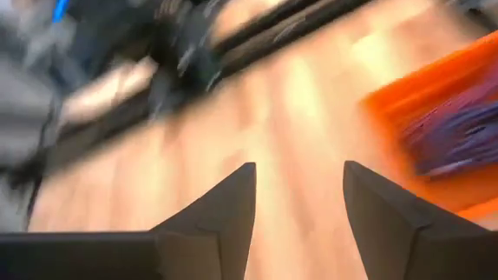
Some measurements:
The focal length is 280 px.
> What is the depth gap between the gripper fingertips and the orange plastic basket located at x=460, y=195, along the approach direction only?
about 81 millimetres
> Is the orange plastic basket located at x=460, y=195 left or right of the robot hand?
right
